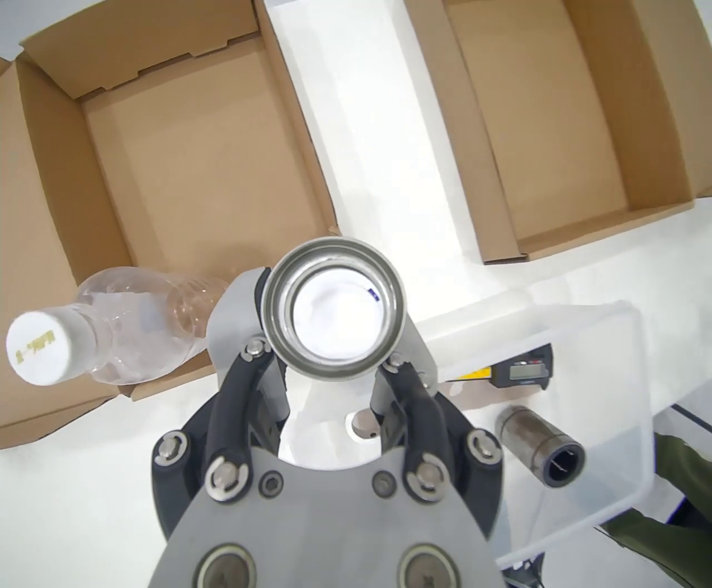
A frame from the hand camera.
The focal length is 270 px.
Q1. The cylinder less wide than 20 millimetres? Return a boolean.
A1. false

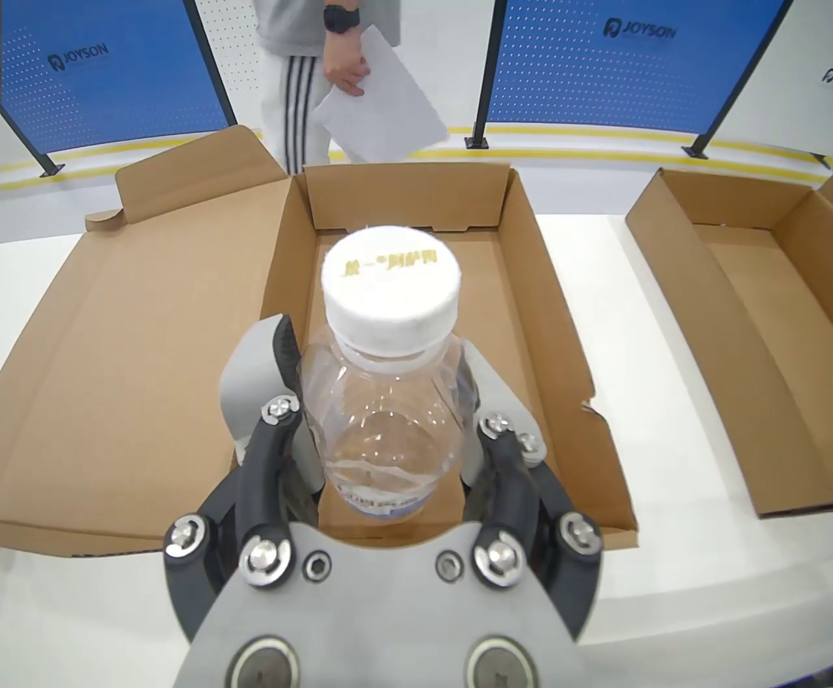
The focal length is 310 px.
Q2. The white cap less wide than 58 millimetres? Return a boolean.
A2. true

